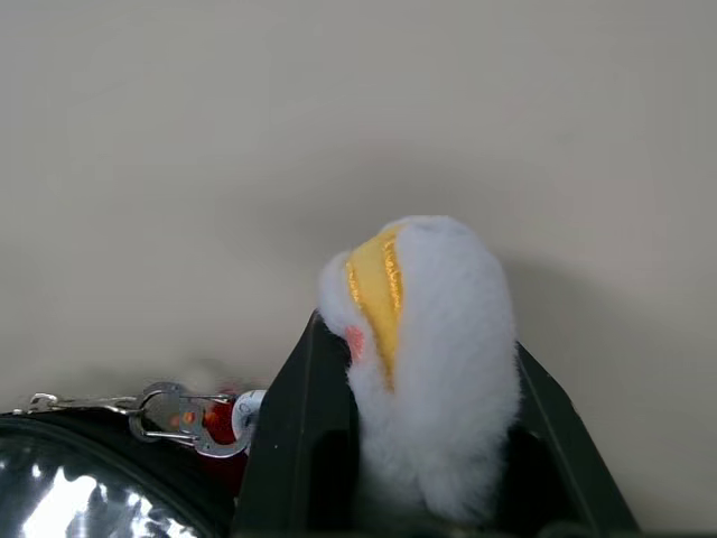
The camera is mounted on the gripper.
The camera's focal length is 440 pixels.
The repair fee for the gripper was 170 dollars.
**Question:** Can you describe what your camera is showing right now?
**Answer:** A fluffy white plush item with a yellow band and a small pink patch sits between dark gripper fingers, in front of a plain pale surface. At the lower left there is a shiny black rounded object, along with a silver metal clasp and something red.

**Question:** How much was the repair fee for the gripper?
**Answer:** 170 dollars

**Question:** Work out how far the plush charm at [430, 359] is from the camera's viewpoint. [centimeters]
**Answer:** about 6.1 centimeters

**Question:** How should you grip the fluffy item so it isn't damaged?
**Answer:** Gently, with a light squeeze.

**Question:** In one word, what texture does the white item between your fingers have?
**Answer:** Fluffy

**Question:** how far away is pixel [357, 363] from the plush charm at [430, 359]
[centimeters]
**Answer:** about 1.1 centimeters

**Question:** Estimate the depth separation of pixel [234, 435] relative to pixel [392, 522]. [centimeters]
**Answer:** about 5.0 centimeters

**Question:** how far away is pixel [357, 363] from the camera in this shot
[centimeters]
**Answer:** about 6.5 centimeters

